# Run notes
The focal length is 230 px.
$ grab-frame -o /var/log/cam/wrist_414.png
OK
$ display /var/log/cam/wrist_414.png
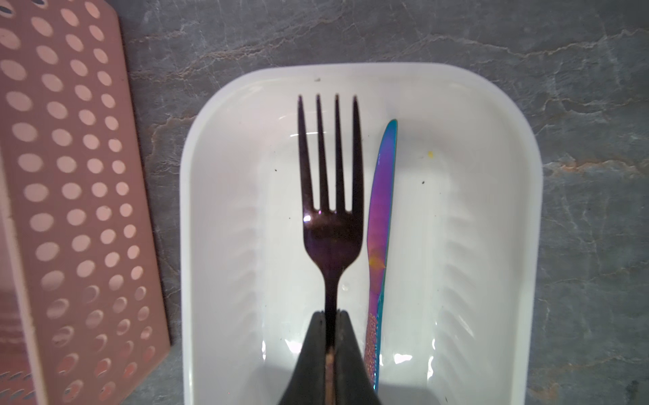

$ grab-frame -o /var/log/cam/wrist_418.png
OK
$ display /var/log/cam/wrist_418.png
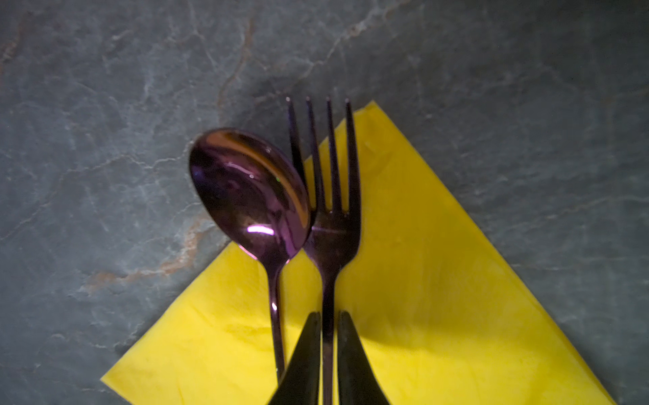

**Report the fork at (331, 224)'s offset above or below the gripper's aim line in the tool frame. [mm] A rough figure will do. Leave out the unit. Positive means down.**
-41

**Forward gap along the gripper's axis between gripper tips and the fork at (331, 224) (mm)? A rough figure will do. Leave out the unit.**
8

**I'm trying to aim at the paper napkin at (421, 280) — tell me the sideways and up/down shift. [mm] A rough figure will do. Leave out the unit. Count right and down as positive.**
+37, -21

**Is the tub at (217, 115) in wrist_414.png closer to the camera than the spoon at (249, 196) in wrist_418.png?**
No.

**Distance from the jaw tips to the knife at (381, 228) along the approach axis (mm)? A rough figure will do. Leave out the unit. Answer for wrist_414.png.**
67

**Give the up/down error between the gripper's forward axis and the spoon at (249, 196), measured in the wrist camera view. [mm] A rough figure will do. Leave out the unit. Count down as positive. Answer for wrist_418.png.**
-57

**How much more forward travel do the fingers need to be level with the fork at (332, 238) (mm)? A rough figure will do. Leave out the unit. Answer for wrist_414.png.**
8

